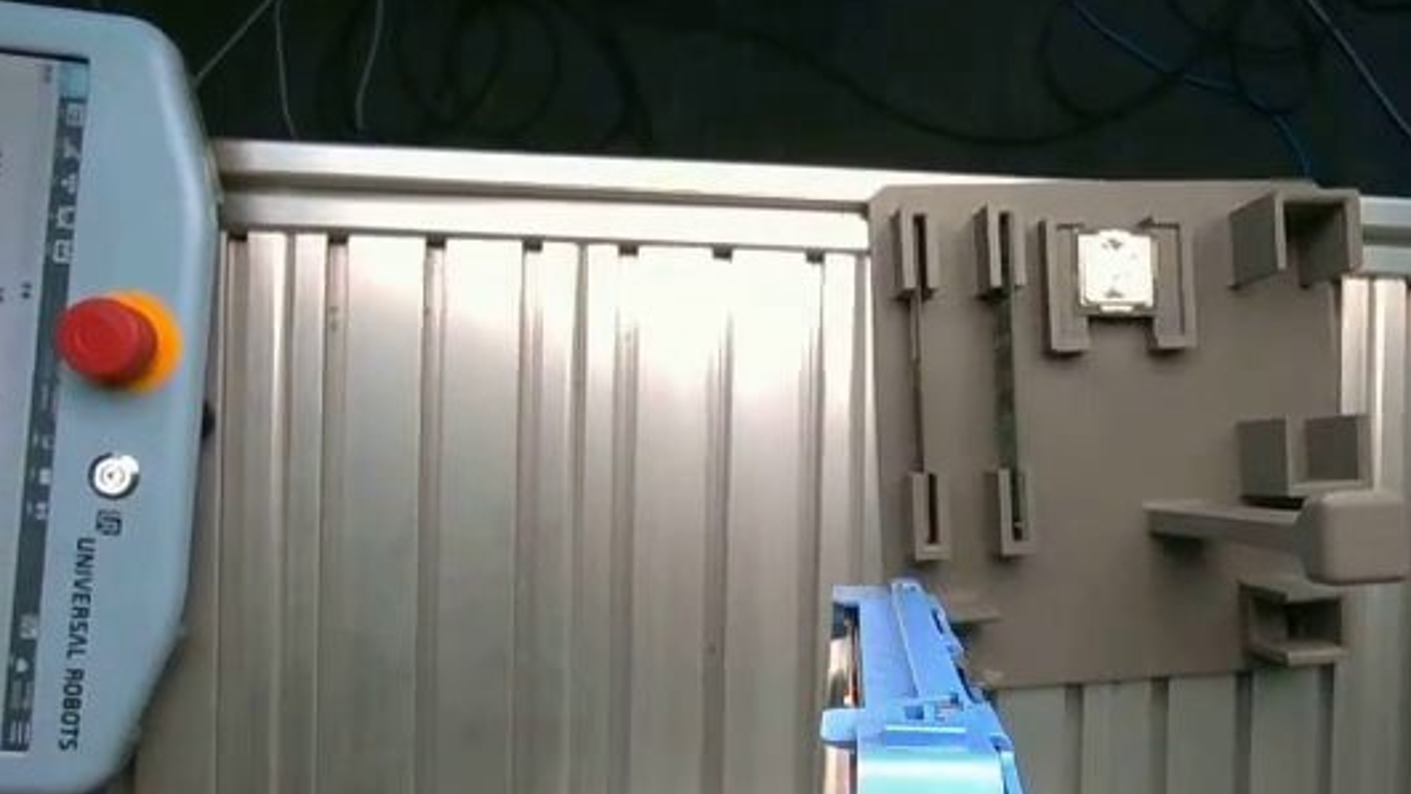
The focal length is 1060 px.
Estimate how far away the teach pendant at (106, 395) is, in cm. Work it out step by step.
Actual span ≈ 29.1 cm
Opposite edges: (106, 14), (106, 782)
Span in the image = 782 − 14 = 768 px
Distance from the camera = focal length × actual span ÷ span in the image = 1060 × 29.1 ÷ 768 = 40.2 cm
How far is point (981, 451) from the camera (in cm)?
45.1
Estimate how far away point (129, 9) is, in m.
1.158
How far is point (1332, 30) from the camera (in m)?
1.284
